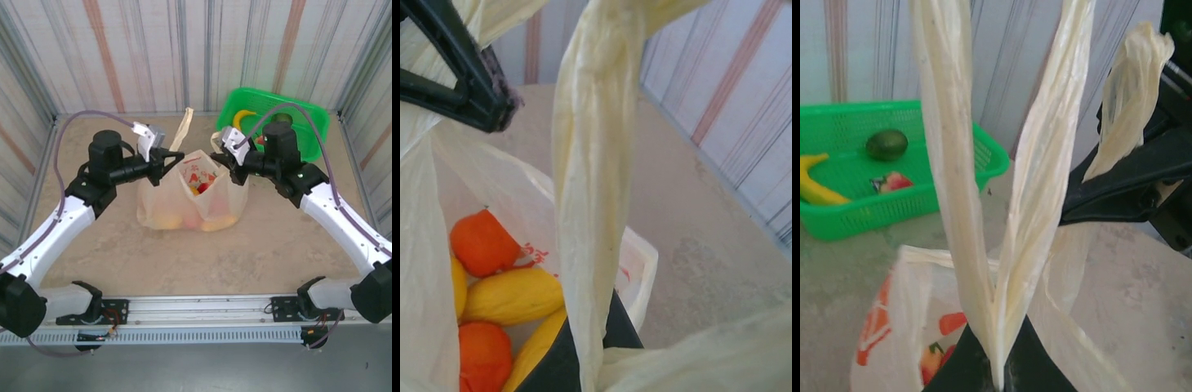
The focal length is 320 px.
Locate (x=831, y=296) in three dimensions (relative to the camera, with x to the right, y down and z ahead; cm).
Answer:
(-21.0, 12.8, 40.1)

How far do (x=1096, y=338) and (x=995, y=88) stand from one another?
1.933 ft

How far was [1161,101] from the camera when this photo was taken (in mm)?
158

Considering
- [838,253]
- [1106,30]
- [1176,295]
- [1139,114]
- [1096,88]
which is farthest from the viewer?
[1096,88]

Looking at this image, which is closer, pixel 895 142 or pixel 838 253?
pixel 838 253

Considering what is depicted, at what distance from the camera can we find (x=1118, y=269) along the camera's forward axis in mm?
586

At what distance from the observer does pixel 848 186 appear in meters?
0.549

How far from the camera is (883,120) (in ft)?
2.053

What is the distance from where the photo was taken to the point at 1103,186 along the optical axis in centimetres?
14.6

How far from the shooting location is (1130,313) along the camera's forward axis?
0.517 meters

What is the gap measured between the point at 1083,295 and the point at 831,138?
0.522m

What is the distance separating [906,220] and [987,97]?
41.7 centimetres

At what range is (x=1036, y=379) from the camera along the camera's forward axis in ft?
0.178

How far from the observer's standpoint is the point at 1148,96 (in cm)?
11.9

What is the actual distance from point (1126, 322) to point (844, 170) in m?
0.546

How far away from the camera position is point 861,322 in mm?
387

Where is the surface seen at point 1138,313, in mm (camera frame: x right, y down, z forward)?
(233, 192, 519)

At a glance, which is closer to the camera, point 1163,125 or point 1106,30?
point 1163,125

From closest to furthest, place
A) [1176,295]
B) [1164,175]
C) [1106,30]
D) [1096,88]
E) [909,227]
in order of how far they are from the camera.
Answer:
[1164,175], [909,227], [1176,295], [1106,30], [1096,88]

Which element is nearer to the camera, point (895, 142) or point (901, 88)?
point (895, 142)

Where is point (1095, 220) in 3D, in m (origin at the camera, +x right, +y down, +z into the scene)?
(0.055, 0.014, 0.178)

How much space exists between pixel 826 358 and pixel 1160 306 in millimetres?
509

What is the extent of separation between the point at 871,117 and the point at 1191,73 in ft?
1.904
